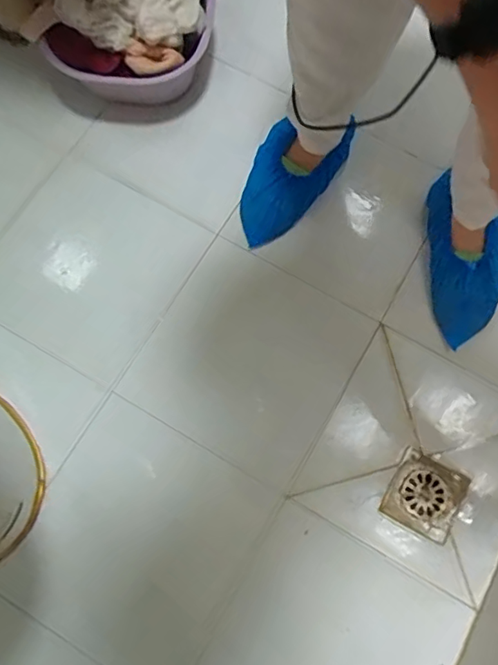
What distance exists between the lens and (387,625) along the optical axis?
673 mm

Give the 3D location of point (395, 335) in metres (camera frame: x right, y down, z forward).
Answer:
(0.226, 0.005, 0.781)

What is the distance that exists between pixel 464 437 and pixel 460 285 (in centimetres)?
22.6

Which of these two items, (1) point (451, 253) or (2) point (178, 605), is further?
(1) point (451, 253)

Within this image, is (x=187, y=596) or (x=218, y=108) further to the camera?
(x=218, y=108)

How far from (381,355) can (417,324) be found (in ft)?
0.250

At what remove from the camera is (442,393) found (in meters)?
0.758

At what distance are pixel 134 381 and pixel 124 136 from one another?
416 millimetres

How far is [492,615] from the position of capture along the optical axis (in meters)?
0.638

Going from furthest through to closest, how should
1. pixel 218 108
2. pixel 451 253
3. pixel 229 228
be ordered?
pixel 218 108 > pixel 229 228 > pixel 451 253

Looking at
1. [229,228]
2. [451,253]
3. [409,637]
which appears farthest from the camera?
[229,228]

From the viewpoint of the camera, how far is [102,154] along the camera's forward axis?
33.85 inches

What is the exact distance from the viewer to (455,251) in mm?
752

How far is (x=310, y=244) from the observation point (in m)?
0.834

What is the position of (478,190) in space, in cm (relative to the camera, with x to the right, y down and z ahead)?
(31.8, -19.6, 69.3)

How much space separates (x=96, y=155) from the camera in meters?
0.858

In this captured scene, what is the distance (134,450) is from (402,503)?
39.3 cm

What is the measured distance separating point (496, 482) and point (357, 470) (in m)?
0.197

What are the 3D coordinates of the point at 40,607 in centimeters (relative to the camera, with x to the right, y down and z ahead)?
(-26.8, 35.5, 67.5)

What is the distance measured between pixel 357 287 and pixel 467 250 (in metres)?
0.171

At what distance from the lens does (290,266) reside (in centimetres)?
82.8

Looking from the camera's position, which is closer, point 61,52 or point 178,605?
point 178,605

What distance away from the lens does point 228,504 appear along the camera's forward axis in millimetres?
732
